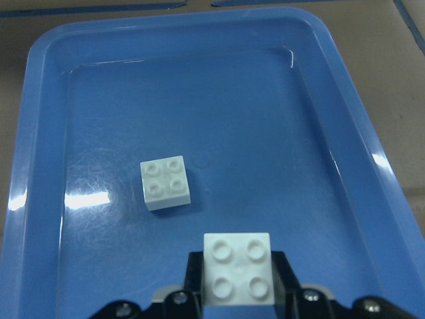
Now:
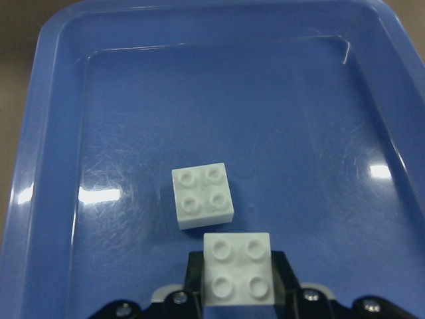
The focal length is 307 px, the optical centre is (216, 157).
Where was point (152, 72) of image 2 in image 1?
[125, 82]
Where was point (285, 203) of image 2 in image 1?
[234, 186]
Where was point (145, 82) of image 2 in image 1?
[119, 91]
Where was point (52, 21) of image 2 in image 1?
[39, 42]
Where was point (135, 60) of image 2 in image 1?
[111, 72]
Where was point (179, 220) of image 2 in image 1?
[146, 201]
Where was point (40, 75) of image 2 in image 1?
[30, 89]
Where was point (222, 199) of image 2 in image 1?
[180, 183]
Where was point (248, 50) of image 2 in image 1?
[208, 61]
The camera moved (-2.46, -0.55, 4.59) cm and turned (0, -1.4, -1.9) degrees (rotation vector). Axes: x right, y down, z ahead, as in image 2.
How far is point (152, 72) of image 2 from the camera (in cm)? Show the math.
Same point in image 1: (125, 82)
Lens distortion: small
With the camera's turn undone = (125, 82) rotated by (0, 1.4, 1.9) degrees = (136, 80)
Parallax in x = 136 − 152 = -16 px
Pixels from centre = 136 − 216 = -80 px
Depth = (focal length × move right − pixels from centre × move ahead) / parallax = (307 × (-2.46) − (-80) × 4.59) / (-16) = (-755.22 − (-367.2)) / (-16) = -388.02 / (-16) = 24.3 cm
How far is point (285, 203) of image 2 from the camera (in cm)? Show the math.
Same point in image 1: (234, 186)
Lens distortion: small
With the camera's turn undone = (234, 186) rotated by (0, 1.4, 1.9) degrees = (241, 187)
Parallax in x = 241 − 285 = -44 px
Pixels from centre = 241 − 216 = 25 px
Depth = (focal length × move right − pixels from centre × move ahead) / parallax = (307 × (-2.46) − 25 × 4.59) / (-44) = (-755.22 − 114.75) / (-44) = -869.97 / (-44) = 19.8 cm
